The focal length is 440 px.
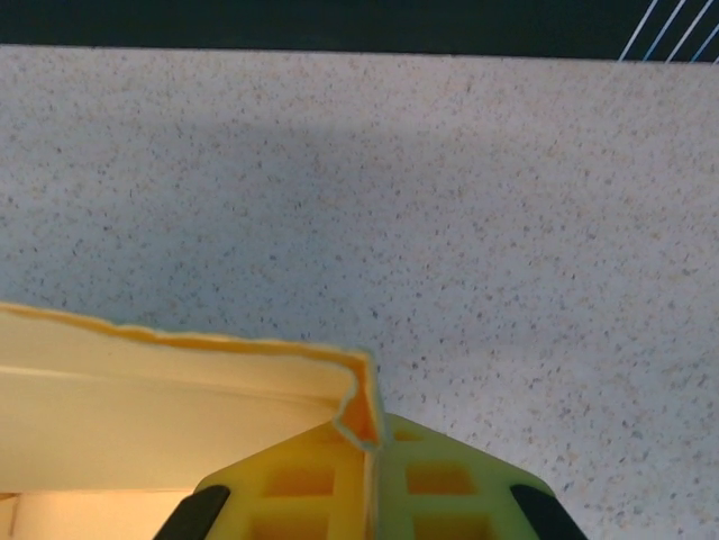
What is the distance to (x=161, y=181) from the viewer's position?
0.294 m

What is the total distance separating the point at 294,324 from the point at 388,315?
0.053 m

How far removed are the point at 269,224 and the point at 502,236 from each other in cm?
14.7

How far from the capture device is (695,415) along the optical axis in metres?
0.228

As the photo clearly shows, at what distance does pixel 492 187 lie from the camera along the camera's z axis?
291 millimetres

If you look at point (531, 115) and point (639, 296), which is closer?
point (639, 296)

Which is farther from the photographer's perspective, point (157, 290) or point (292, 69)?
point (292, 69)

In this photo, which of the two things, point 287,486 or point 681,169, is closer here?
point 287,486

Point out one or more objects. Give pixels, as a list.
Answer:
- paper box (169,394)

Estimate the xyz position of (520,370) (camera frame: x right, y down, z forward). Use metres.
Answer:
(0.087, 0.052, 0.239)

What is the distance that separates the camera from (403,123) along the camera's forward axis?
31.5 cm

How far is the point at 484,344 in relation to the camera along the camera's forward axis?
24.5 cm

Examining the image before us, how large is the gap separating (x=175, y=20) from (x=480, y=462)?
1.233 ft

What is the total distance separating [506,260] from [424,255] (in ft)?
0.164

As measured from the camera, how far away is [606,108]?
1.053 feet

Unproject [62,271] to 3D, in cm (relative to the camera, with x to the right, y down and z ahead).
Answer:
(-18.2, -0.2, 26.6)

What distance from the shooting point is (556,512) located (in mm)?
56

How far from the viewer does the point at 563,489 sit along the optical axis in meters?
0.214
